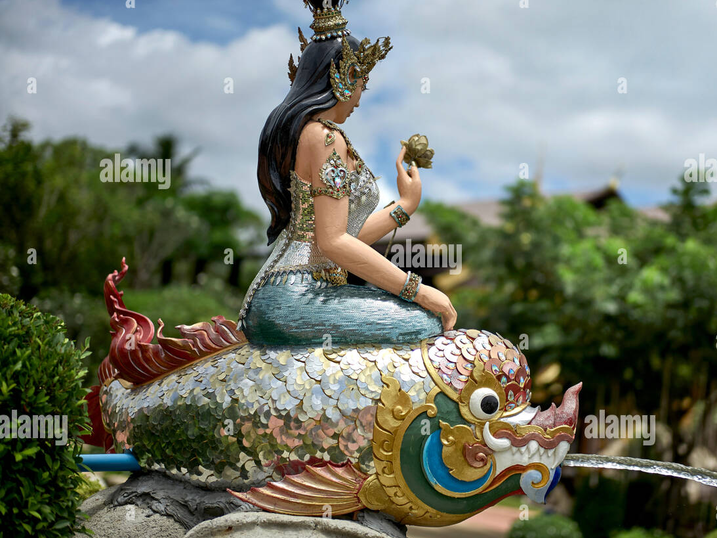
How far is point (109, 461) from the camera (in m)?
3.816
